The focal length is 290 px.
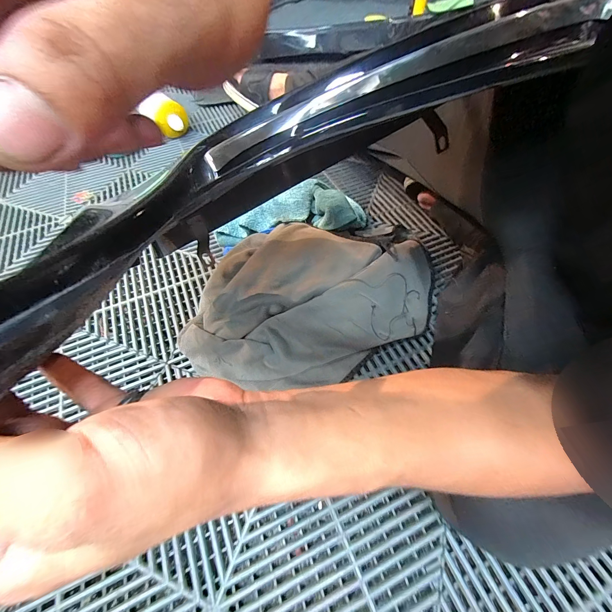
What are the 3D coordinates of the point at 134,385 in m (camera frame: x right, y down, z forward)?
(-0.241, 0.112, 0.410)

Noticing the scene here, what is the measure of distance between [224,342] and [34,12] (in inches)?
13.57

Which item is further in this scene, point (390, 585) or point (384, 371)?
point (384, 371)

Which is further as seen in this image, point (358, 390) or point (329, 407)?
point (358, 390)

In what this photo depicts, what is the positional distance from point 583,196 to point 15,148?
1.357 ft

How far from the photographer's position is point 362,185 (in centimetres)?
64.1

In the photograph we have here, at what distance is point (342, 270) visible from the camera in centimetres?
41.5

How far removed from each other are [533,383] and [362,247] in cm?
27.0

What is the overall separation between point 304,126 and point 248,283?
0.218 metres

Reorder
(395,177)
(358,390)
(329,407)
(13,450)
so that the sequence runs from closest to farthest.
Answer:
(13,450) → (329,407) → (358,390) → (395,177)

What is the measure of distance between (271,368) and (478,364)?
244 mm

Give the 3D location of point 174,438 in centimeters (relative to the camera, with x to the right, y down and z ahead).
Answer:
(-4.0, 4.0, 8.9)

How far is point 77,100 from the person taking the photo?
2.78 inches

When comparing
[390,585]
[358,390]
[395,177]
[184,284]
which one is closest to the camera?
[358,390]

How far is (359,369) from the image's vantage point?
0.407 metres

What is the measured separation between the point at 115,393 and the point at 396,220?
0.551 meters

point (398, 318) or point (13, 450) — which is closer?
point (13, 450)

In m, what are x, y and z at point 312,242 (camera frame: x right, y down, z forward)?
(0.010, -0.094, 0.430)

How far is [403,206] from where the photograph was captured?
0.598 m

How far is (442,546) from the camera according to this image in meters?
0.299

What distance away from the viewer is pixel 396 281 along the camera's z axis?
1.367ft

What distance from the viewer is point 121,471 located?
7.8 centimetres

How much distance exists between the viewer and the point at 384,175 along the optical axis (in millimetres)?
657
